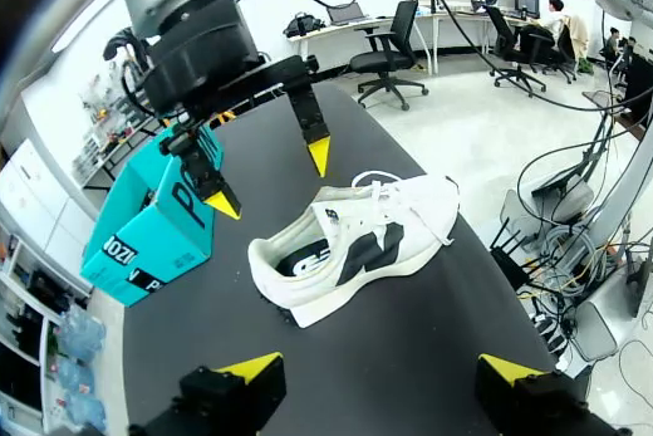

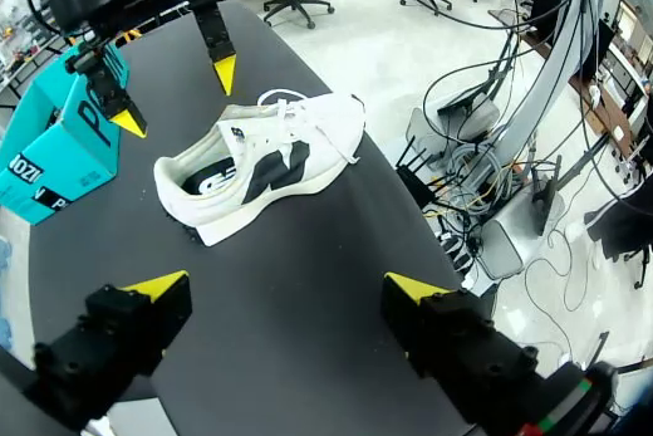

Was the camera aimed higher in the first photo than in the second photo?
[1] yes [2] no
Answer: 1
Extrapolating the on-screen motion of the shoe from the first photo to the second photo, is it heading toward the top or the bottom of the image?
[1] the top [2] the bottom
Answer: 1
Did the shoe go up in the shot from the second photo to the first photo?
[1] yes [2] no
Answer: 2
